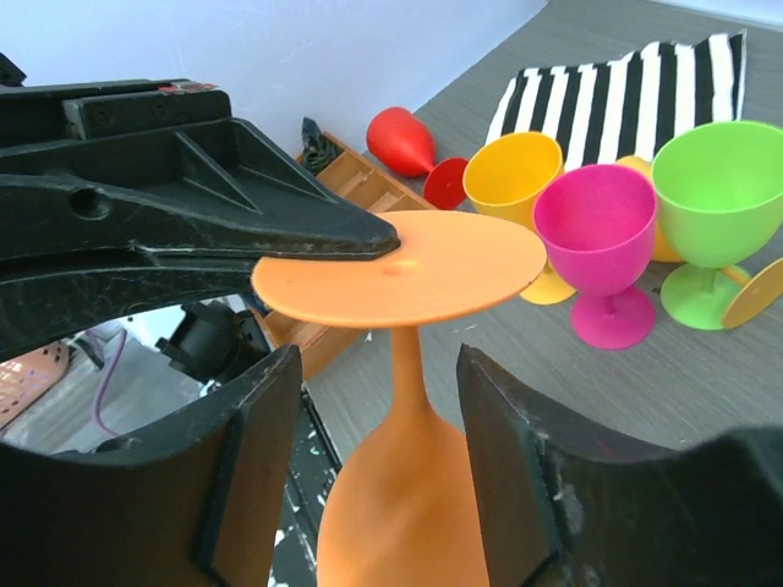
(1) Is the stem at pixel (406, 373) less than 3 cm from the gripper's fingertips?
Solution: Yes
